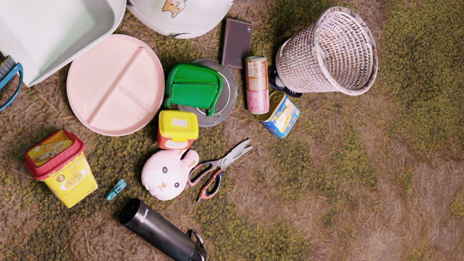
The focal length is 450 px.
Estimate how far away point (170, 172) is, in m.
1.049
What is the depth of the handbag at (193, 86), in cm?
106.5
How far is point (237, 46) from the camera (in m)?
1.151
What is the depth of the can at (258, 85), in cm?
117.0
